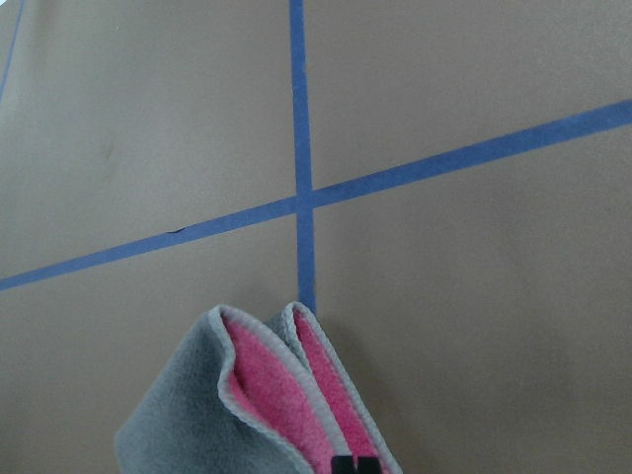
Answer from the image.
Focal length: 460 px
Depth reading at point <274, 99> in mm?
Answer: 278mm
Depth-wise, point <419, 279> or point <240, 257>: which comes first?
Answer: point <419, 279>
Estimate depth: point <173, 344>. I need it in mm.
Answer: 266mm
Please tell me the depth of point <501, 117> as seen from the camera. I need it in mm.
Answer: 200mm
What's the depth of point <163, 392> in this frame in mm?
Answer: 210mm
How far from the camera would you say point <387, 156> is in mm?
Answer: 224mm
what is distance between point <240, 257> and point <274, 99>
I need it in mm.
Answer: 99mm
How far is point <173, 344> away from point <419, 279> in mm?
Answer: 151mm
